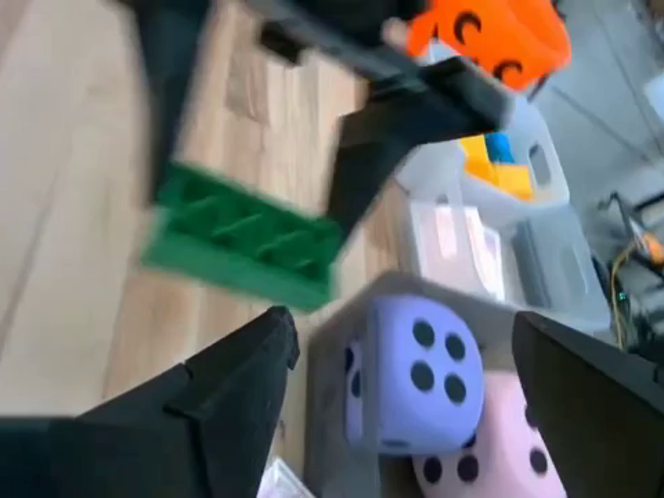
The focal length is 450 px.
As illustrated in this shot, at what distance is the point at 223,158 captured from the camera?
337mm

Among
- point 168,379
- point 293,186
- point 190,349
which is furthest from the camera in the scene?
point 293,186

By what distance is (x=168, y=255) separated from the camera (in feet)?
0.48

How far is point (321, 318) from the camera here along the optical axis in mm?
326

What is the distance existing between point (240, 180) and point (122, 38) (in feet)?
0.42

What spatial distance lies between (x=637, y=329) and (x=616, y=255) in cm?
48.8

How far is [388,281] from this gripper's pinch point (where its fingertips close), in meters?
0.16

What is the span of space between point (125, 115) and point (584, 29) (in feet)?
18.19

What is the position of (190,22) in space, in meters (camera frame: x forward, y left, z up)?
(0.133, 0.041, 0.066)

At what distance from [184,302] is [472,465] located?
0.20 metres

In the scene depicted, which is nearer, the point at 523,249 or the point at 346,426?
the point at 346,426

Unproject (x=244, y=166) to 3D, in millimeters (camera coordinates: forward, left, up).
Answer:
(345, 66, 62)

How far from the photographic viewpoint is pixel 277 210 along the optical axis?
0.16 metres

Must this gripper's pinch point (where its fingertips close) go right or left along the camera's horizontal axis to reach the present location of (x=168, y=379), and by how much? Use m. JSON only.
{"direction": "left", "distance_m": 0.043}

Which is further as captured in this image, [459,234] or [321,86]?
[321,86]

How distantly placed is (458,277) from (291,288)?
20.7 centimetres

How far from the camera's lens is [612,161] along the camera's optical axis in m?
3.43

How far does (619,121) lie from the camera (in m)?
3.96

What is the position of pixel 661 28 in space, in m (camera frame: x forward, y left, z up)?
(4.685, -3.611, 2.419)

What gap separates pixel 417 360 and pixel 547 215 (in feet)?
1.06

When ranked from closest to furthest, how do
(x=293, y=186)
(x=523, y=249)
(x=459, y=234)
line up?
(x=459, y=234)
(x=293, y=186)
(x=523, y=249)

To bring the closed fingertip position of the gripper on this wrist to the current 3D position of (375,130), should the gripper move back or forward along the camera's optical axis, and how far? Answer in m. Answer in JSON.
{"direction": "forward", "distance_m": 0.078}

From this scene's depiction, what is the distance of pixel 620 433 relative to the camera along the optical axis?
66mm

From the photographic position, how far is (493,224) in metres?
0.49

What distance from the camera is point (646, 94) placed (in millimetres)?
4615

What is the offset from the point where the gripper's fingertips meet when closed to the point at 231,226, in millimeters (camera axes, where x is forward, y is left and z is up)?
(43, 50, 27)

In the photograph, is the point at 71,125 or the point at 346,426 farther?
the point at 71,125
